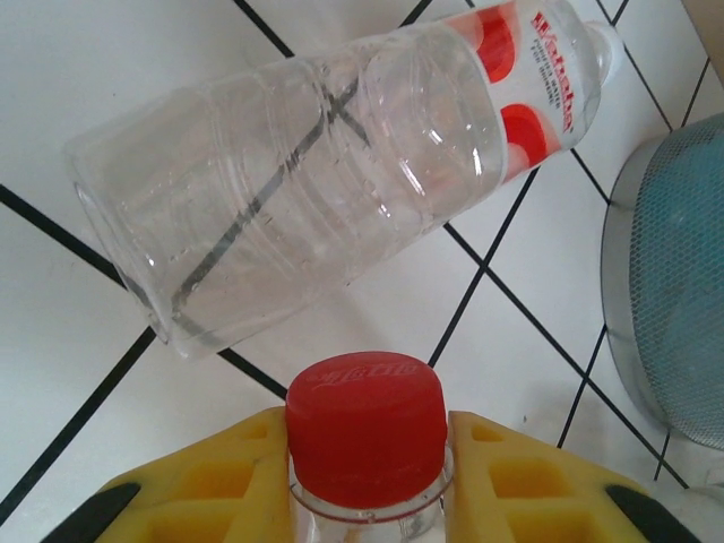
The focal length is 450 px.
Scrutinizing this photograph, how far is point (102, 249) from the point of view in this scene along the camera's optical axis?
0.13 metres

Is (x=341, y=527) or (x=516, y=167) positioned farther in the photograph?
(x=516, y=167)

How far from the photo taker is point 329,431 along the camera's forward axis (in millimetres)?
62

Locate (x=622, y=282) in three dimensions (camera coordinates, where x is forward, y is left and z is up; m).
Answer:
(0.251, -0.149, -0.005)

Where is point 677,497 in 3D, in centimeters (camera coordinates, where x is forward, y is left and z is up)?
(27.3, -19.5, -13.7)

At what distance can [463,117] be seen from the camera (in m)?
0.13

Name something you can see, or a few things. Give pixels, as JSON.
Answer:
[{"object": "clear bottle", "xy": [327, 170]}]

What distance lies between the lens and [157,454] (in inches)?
5.41

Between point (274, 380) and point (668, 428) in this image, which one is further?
point (668, 428)

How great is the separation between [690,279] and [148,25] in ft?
0.85

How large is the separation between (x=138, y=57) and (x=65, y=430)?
11.5 cm

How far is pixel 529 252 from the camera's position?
0.23 m

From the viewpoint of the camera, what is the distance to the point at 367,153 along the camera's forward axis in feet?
0.37

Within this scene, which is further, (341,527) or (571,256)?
(571,256)

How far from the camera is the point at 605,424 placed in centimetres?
25.9

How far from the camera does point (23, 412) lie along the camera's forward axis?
121mm

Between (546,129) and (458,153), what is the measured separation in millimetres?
41

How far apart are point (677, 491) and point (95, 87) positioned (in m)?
0.37
